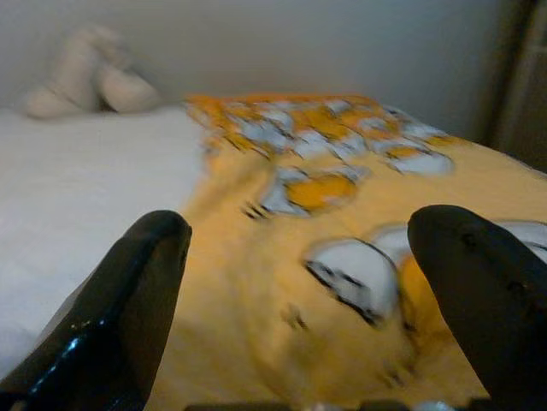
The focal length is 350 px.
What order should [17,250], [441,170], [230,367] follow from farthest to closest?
[441,170], [17,250], [230,367]

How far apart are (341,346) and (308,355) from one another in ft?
0.12

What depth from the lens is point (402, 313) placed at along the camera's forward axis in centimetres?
37.7

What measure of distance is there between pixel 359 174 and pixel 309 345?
0.35 metres

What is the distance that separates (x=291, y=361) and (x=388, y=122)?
798mm

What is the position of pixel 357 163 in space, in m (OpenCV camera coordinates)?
(0.165, -0.077, 0.675)

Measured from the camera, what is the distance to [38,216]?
0.55 metres

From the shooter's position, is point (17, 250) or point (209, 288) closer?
point (209, 288)

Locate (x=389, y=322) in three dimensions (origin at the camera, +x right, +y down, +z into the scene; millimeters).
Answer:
(125, 127, 372)

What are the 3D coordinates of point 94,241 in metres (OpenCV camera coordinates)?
(-0.245, 0.054, 0.481)

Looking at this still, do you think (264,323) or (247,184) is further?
(247,184)

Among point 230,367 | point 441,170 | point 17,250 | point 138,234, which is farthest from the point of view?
point 441,170

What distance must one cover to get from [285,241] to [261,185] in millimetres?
128

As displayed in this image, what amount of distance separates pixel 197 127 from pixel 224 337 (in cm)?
81.9

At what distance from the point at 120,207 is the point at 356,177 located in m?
0.40

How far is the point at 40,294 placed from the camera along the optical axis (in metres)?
0.40

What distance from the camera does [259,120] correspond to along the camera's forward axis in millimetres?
851

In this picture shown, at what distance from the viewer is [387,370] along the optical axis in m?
0.36

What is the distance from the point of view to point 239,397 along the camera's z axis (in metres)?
0.35

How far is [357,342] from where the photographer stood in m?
0.36

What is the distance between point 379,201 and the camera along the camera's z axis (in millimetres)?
525

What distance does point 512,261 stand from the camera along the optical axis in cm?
6.8

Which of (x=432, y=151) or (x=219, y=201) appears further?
(x=432, y=151)
